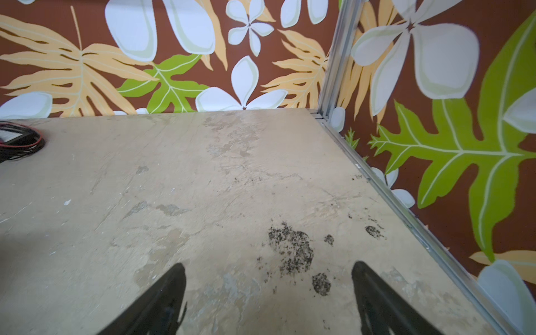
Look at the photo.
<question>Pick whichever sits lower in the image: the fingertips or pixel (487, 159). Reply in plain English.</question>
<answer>In the image, the fingertips appear lower than pixel (487, 159).</answer>
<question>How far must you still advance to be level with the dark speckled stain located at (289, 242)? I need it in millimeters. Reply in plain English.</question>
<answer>For the fingertips to be even with the dark speckled stain located at (289, 242), the arm must advance 93 millimeters.</answer>
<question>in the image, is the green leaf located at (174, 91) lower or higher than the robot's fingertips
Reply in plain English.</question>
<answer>The green leaf located at (174, 91) is higher in the image.</answer>
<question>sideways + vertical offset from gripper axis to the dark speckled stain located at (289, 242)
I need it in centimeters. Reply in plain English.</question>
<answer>Aligning the claw with the dark speckled stain located at (289, 242) in the tool frame takes 2.4 centimeters right and 7.9 centimeters down.</answer>
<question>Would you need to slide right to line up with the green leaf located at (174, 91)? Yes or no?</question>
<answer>No.</answer>
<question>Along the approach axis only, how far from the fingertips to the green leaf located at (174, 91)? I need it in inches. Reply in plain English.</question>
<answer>To be level with the green leaf located at (174, 91), the gripper must still advance 15.4 inches.</answer>
